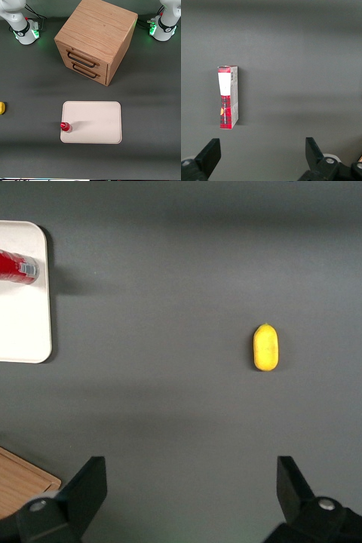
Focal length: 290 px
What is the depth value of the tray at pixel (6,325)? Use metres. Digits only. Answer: 0.609
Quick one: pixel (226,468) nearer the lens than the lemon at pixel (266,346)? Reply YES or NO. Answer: NO
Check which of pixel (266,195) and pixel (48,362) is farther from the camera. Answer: pixel (48,362)
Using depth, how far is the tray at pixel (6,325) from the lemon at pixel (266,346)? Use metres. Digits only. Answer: 0.513
